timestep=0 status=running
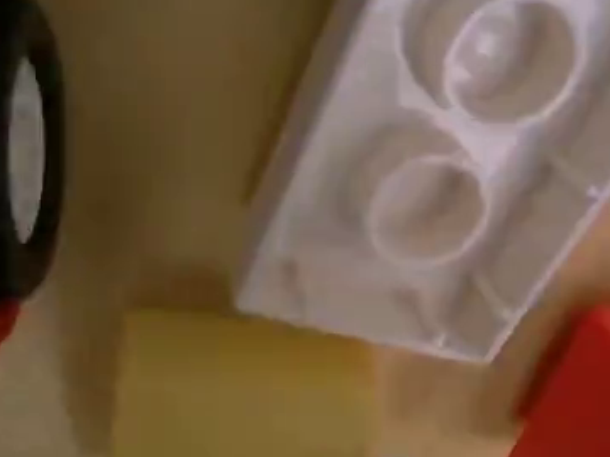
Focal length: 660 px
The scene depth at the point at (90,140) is 73 mm.
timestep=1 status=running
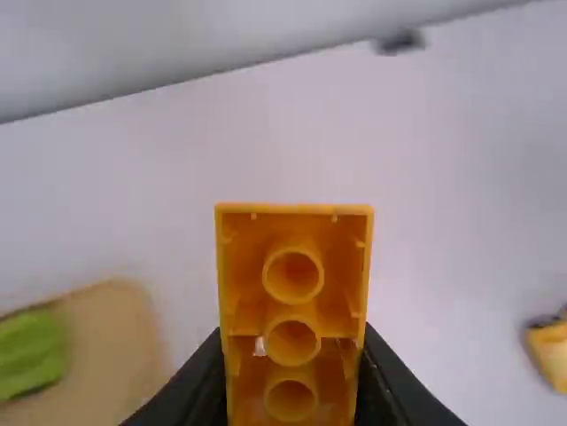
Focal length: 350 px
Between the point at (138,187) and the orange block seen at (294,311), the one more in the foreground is the orange block seen at (294,311).
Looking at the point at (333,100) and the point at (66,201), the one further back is the point at (333,100).
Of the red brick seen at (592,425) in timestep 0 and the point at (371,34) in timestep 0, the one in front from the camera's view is the point at (371,34) in timestep 0.
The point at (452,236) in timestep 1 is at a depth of 353 mm.
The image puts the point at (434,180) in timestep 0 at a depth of 71 mm.
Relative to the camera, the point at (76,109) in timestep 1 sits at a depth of 370 mm.
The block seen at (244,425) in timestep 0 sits 77 mm from the camera.
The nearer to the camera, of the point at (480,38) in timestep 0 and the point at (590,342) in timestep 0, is the point at (480,38) in timestep 0.
